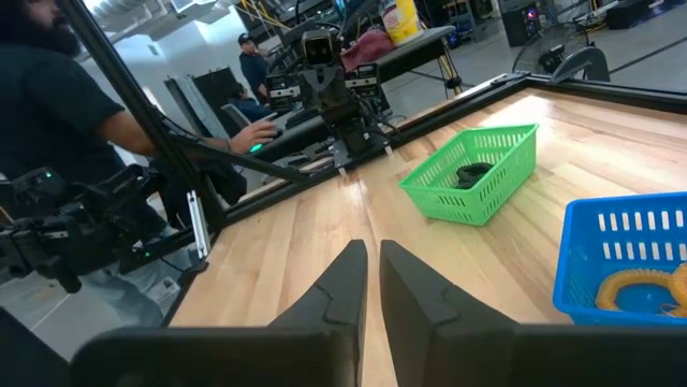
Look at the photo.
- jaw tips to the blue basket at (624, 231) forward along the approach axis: 13.7 cm
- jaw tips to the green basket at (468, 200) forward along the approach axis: 24.6 cm
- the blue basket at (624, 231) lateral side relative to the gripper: right
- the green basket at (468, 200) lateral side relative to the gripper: right
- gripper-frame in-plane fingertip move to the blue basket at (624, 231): right: 20.2 cm / down: 6.0 cm
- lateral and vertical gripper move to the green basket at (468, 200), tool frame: right: 12.4 cm / down: 7.8 cm
